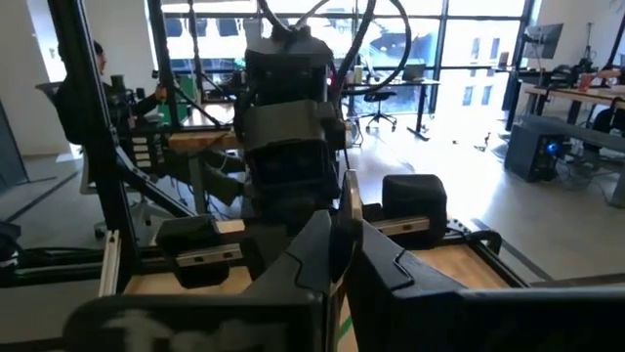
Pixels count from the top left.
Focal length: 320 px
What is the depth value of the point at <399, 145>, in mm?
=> 4224 millimeters
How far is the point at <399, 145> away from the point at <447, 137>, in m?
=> 0.767 meters
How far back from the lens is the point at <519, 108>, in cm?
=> 413.4 centimeters
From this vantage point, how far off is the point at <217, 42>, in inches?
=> 165.8 inches
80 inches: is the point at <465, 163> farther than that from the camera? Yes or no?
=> yes
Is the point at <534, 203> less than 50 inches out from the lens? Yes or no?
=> no
